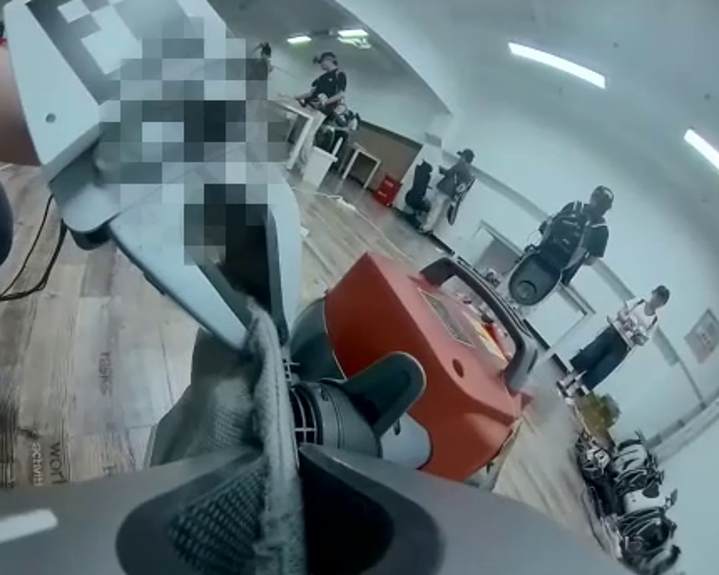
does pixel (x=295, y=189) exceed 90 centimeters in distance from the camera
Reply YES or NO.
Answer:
YES.
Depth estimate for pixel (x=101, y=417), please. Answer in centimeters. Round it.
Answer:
25 centimeters.
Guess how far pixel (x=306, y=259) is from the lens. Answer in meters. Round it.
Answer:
1.19 meters.
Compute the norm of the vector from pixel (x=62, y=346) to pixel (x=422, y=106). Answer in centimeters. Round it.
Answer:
589 centimeters.
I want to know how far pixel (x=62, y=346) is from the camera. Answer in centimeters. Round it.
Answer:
27 centimeters.
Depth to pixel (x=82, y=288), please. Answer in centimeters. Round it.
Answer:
39 centimeters.
